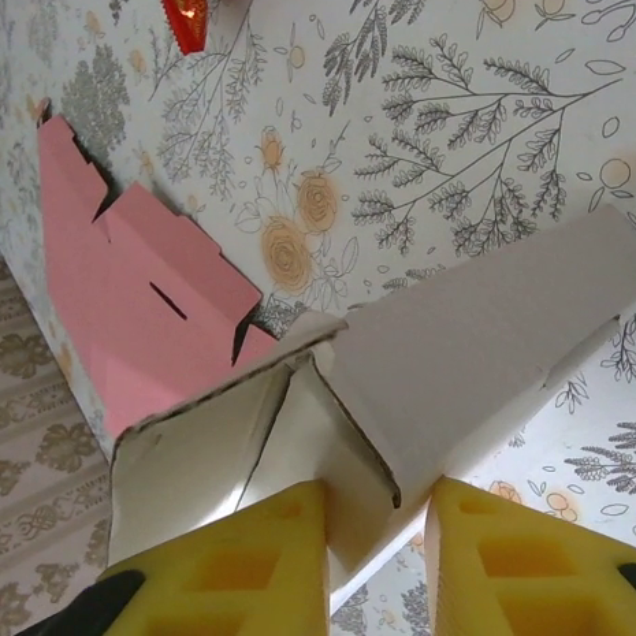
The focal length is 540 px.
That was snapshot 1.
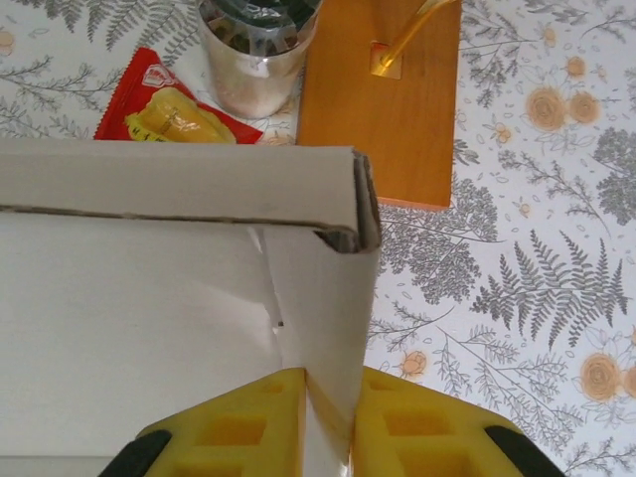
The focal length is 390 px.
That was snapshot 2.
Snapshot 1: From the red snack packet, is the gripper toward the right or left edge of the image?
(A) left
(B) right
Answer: (B) right
